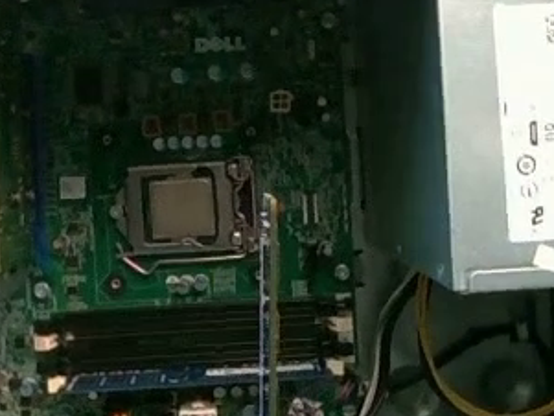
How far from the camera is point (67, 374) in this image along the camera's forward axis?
0.36 m

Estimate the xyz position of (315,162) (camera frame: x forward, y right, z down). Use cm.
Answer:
(38.3, 2.0, -2.4)

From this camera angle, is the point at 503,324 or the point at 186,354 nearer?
the point at 186,354

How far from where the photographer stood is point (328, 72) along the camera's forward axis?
0.38 m

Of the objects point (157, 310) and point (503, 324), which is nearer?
point (157, 310)

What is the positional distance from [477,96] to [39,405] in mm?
271

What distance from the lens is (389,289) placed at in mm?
397

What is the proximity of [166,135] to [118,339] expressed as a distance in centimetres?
10.8

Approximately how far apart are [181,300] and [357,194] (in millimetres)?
109

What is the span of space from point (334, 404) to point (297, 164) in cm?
12.7

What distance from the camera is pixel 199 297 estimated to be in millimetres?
382

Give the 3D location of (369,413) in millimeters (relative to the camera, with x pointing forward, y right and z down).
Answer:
(388, 47, 106)

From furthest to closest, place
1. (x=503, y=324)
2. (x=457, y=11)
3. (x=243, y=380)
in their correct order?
1. (x=503, y=324)
2. (x=243, y=380)
3. (x=457, y=11)

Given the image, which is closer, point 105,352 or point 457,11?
point 457,11

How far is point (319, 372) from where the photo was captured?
0.37m

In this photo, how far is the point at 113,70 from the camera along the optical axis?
1.218 feet

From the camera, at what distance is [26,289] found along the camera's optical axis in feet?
1.23

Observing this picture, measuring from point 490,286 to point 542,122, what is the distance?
0.186ft

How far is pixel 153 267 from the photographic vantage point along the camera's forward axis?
37.6 centimetres

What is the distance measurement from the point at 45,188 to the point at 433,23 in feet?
0.72

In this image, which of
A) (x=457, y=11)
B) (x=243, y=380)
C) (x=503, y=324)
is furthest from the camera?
(x=503, y=324)

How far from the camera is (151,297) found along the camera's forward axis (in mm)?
380

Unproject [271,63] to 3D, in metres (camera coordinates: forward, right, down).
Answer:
(0.378, -0.003, -0.075)
